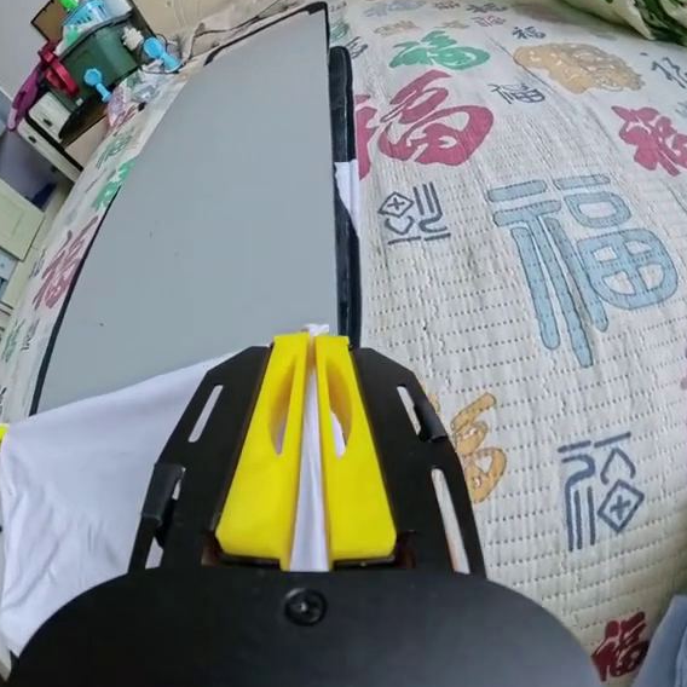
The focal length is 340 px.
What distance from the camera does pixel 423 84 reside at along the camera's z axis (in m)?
0.553

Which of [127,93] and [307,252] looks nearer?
[307,252]

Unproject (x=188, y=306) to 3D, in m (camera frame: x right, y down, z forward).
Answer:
(-0.226, -0.055, 0.466)

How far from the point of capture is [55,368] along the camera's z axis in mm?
558

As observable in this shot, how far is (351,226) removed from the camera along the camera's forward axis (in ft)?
1.433

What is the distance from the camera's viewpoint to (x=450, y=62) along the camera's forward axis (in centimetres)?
57.8

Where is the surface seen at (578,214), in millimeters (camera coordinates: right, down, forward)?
(297, -159, 358)

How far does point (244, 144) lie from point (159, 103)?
1.013 m

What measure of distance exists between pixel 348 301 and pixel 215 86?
1077mm

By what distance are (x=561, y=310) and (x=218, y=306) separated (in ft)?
1.383

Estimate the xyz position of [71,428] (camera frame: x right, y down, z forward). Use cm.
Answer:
(-45.4, 14.4, 45.1)

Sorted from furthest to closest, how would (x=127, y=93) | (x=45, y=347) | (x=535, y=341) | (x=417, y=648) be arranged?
(x=127, y=93) > (x=45, y=347) > (x=535, y=341) > (x=417, y=648)

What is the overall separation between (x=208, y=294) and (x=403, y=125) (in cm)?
42.8

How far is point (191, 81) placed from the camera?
1118mm

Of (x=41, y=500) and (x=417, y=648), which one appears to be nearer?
(x=417, y=648)

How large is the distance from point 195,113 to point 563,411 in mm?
1173

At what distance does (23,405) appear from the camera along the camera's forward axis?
584 mm

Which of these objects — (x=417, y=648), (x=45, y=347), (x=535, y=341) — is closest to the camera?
(x=417, y=648)

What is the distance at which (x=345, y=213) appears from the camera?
1.474ft

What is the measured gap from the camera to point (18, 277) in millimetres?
2422

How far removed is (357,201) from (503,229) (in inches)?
7.84

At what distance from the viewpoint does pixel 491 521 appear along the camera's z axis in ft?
0.889

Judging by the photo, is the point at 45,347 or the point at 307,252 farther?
the point at 45,347
